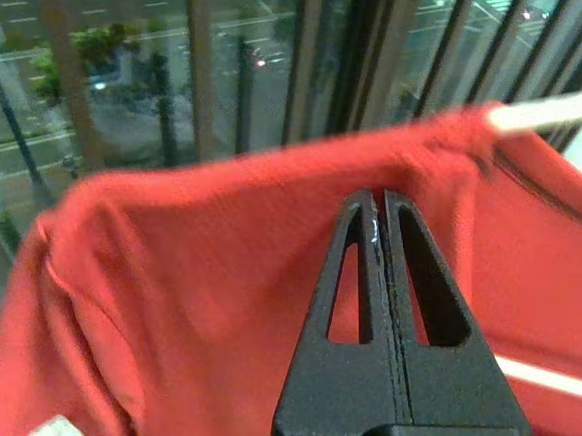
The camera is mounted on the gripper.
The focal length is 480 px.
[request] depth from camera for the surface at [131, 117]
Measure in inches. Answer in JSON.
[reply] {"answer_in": 23.0}
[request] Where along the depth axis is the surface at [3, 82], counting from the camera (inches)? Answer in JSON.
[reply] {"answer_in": 19.5}
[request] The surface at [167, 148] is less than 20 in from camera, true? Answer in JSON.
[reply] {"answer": false}
